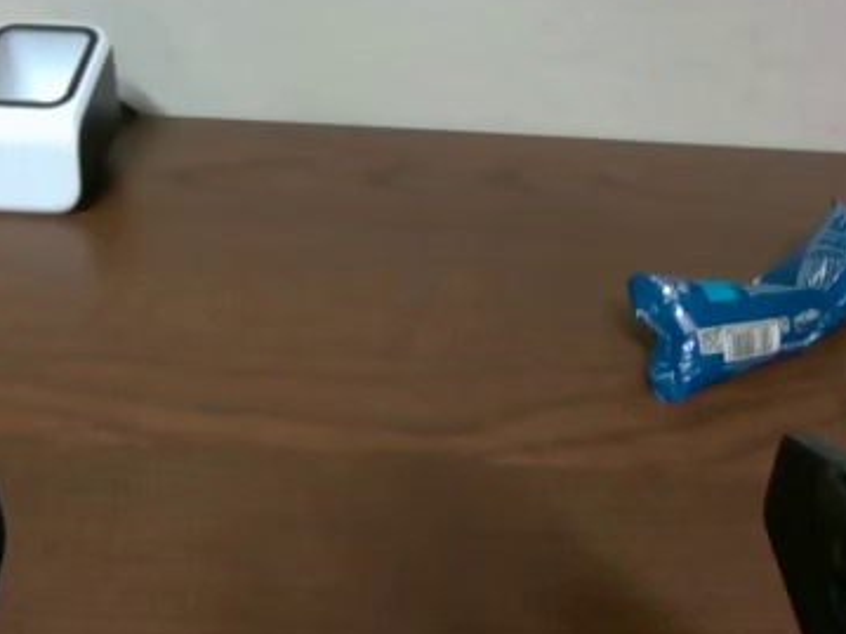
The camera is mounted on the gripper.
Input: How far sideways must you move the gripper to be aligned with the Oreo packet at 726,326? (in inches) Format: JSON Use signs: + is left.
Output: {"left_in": -6.6}
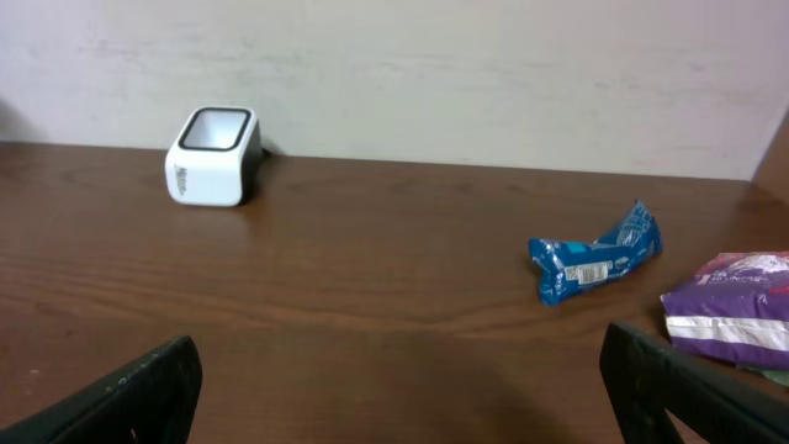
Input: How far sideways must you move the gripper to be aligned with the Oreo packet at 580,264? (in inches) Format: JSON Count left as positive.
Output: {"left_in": -6.6}
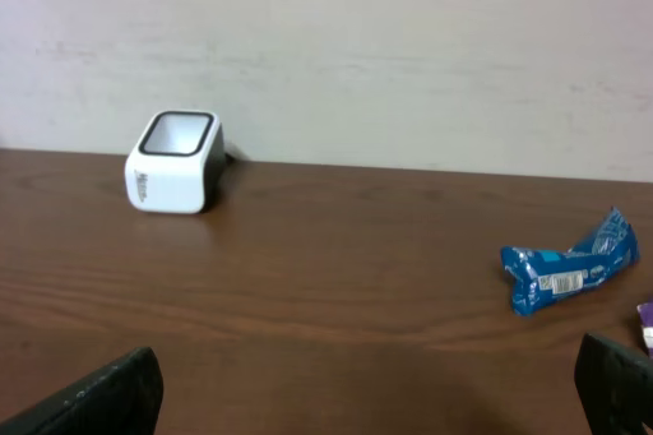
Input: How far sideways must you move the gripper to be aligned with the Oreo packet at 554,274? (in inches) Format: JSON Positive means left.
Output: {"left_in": -6.6}
